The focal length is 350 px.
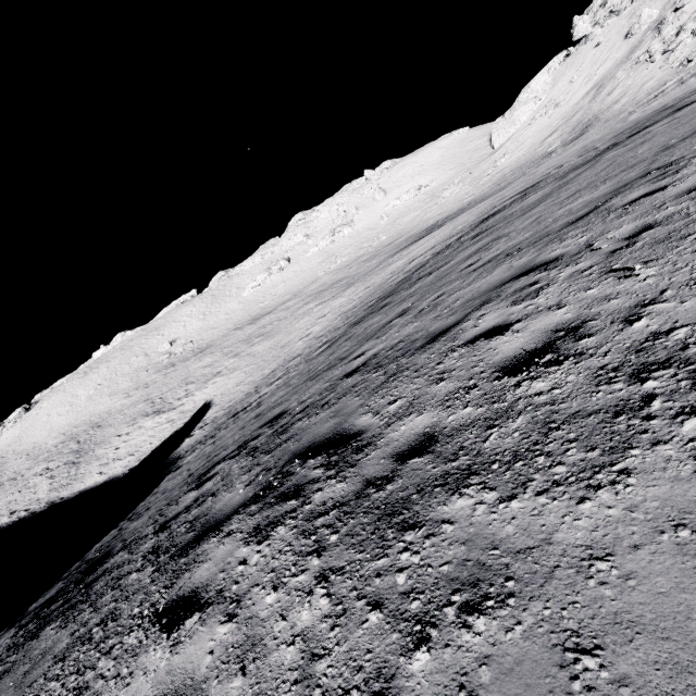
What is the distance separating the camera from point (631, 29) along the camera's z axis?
41.9 metres

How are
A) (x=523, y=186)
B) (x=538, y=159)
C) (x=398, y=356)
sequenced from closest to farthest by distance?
1. (x=398, y=356)
2. (x=523, y=186)
3. (x=538, y=159)

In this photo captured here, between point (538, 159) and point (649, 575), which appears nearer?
point (649, 575)

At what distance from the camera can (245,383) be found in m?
29.4

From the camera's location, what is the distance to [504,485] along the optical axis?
82.5 inches

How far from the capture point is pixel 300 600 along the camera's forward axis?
7.06ft

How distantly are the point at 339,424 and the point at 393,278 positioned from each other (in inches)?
724

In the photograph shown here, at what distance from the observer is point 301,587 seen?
7.36 ft

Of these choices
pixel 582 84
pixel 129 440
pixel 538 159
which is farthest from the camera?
pixel 582 84

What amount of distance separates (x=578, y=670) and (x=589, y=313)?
9.96ft

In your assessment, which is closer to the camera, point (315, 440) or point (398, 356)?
point (315, 440)

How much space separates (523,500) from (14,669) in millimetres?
5882

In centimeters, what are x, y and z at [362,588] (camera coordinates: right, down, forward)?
(8, 137, 197)

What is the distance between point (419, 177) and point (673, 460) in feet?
253

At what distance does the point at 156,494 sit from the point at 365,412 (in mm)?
11108

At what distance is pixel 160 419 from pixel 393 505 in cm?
3881

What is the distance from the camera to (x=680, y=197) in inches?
185

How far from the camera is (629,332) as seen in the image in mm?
2789

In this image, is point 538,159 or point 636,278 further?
point 538,159

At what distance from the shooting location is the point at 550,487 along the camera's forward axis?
1900mm

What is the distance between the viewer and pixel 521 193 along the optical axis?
19094 millimetres

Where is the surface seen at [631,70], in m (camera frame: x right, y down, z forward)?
(30.40, -29.82, 37.34)

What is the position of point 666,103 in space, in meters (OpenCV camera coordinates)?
(19.97, -15.32, 21.84)
